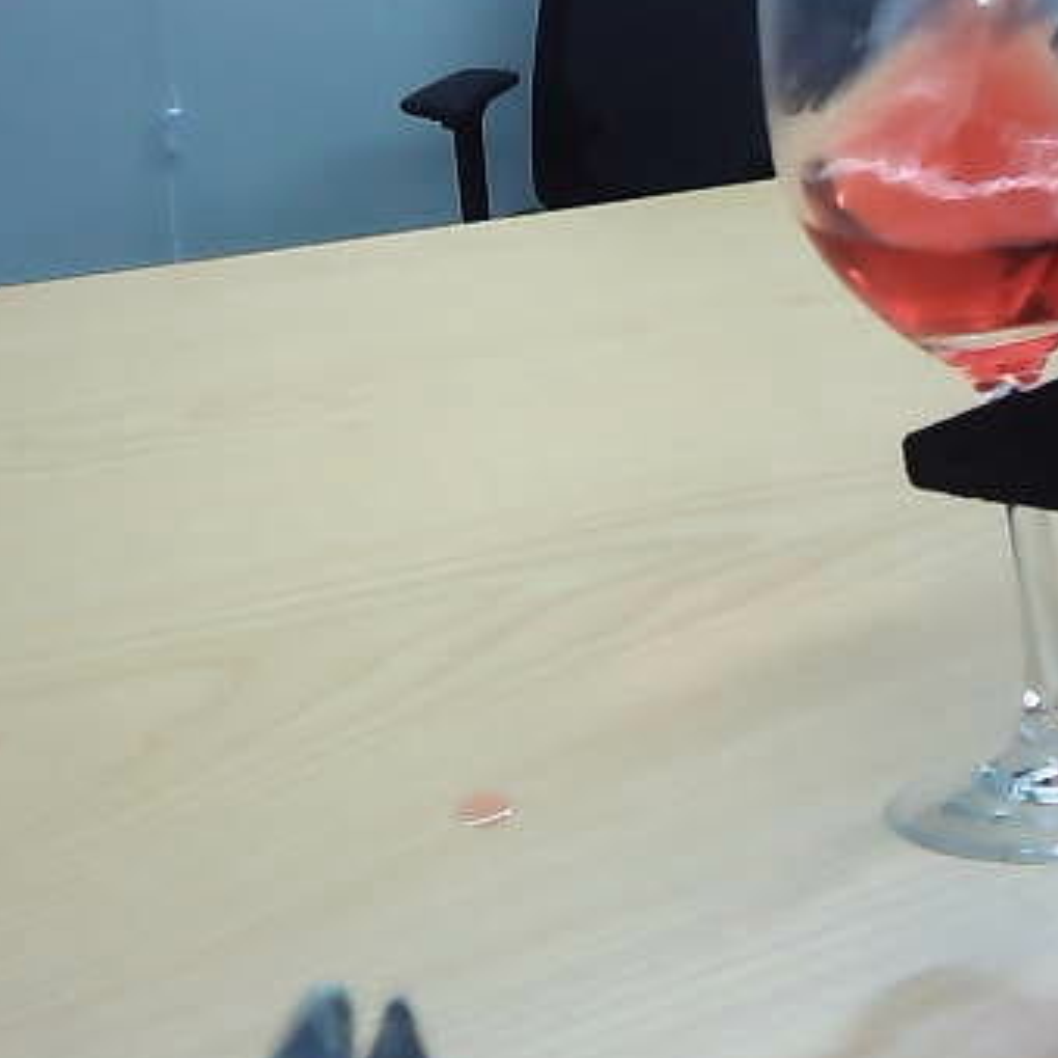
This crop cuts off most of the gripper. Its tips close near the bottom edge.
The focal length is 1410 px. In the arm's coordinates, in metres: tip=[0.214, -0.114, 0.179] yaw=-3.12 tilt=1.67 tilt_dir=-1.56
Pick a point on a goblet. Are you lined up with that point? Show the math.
Goblet: at (972, 144)
Spot straight below the gripper: below the image
Gap right in the image ≈ 0.093 m
Gap up in the image ≈ 0.183 m
Image right, in the arm's axes = (cos(yaw), sin(yaw)) = (cos(-3.12), sin(-3.12)) = (-1.000, -0.022)
Image up, in the arm's axes = (-sin(yaw), cos(yaw)) = (0.022, -1.000)
Move = gap right × image right + gap up × image up = 0.093 × (-1.000, -0.022) + 0.183 × (0.022, -1.000) = (-0.089, -0.185) m
New position = tip + move = (0.214, -0.114) + (-0.089, -0.185) = (0.125, -0.299) m
Length of the move = √((-0.089)² + (-0.185)²) = 0.205 m
Lined up (within 0.02 m)? 0.205 ≥ 0.02, so no
